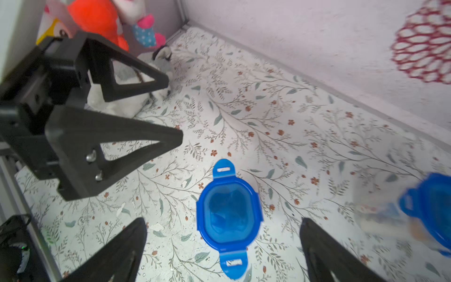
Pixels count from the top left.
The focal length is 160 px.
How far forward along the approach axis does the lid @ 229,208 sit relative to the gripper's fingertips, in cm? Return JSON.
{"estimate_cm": 9.4}
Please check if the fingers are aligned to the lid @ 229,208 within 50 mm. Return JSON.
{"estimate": false}
